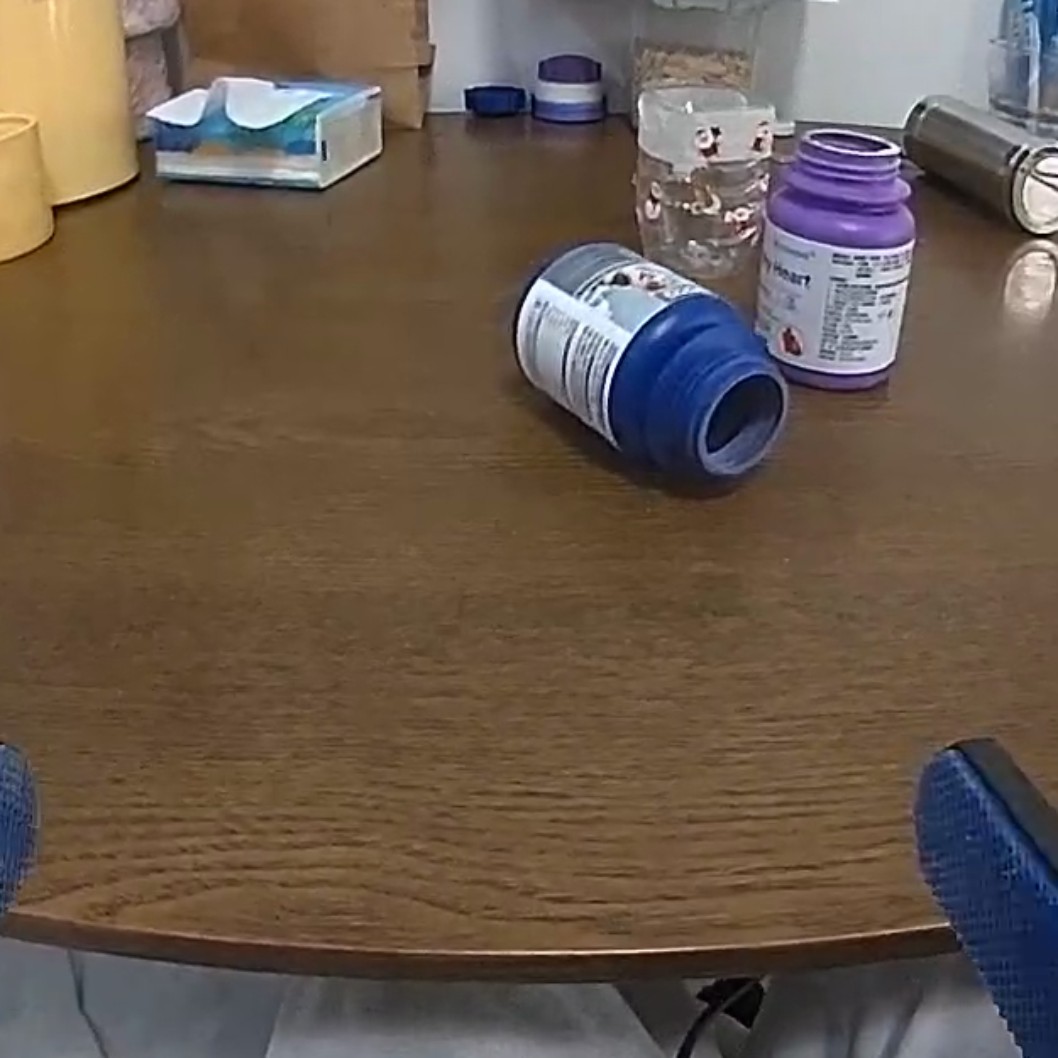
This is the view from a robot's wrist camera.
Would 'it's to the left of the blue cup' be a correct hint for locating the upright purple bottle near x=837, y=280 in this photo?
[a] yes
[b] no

b

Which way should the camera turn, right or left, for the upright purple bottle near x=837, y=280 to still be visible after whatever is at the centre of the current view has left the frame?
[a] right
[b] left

a

